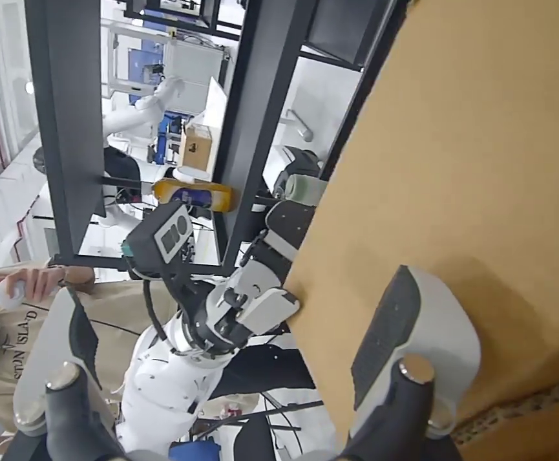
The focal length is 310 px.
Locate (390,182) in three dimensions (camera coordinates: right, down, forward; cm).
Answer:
(4.7, -1.9, 14.2)

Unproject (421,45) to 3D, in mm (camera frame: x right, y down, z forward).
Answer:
(55, -71, 130)

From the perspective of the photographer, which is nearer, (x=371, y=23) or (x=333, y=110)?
(x=371, y=23)

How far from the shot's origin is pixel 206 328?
281 millimetres

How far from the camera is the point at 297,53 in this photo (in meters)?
0.46

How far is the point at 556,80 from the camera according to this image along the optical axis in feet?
0.29

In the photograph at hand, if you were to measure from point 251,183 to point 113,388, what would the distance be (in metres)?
0.57

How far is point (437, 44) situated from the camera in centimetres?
12.3

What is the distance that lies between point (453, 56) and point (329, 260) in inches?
4.20

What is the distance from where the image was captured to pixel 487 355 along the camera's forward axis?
100 mm

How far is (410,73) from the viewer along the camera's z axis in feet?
0.44

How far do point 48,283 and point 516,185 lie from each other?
2.654 feet

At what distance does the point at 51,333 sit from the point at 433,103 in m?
0.15

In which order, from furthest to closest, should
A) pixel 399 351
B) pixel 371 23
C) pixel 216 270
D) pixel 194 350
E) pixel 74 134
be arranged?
pixel 371 23 → pixel 216 270 → pixel 74 134 → pixel 194 350 → pixel 399 351

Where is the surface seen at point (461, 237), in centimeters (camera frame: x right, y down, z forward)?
(6.1, 0.4, 11.0)

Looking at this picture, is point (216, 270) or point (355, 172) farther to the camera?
point (216, 270)

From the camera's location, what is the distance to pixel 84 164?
57.4 cm

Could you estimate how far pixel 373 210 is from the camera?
0.15 metres

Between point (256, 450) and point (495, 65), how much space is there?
1.23 m

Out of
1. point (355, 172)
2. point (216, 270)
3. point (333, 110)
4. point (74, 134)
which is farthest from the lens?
point (333, 110)

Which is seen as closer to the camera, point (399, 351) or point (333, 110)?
point (399, 351)

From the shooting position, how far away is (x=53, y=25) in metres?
0.38

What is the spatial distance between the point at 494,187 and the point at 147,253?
0.24 meters
